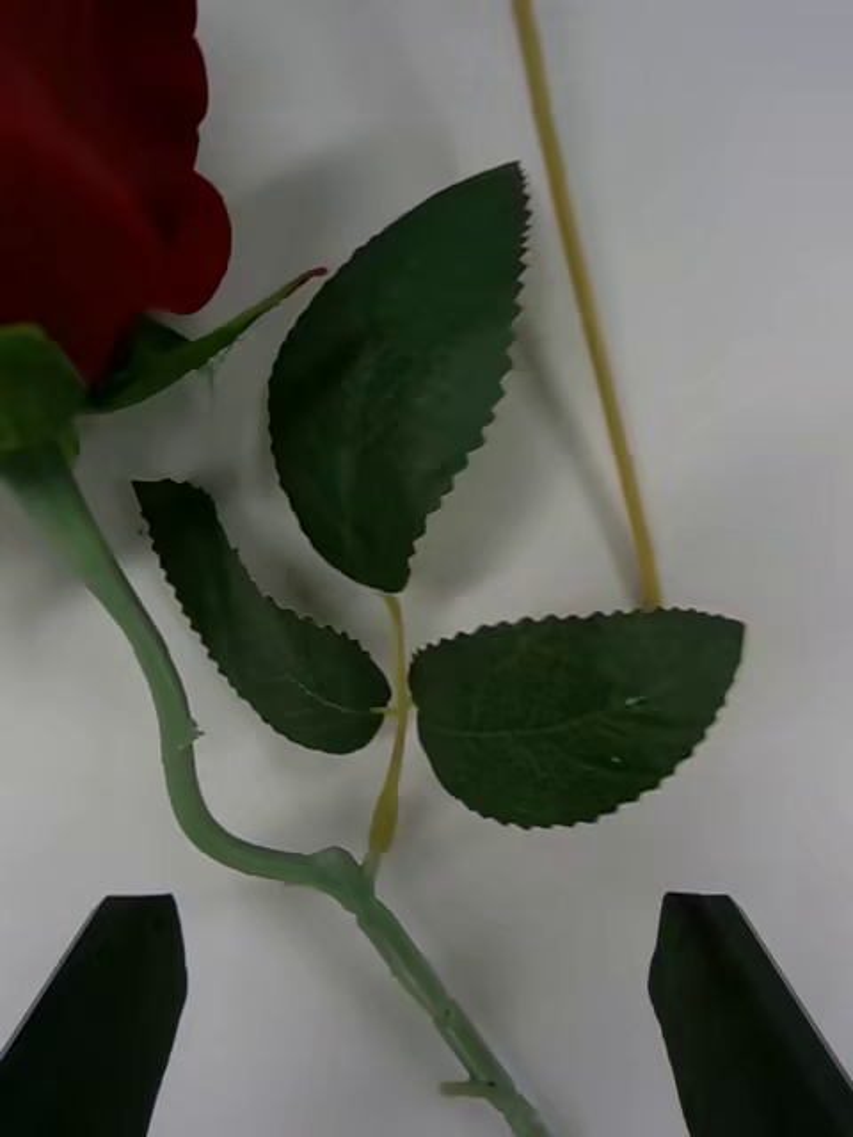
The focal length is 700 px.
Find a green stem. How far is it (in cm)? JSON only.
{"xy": [45, 487], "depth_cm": 8.9}
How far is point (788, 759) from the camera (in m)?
0.146
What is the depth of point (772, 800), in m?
0.148
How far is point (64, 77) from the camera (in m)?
0.073
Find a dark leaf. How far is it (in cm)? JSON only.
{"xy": [551, 720], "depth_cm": 9.6}
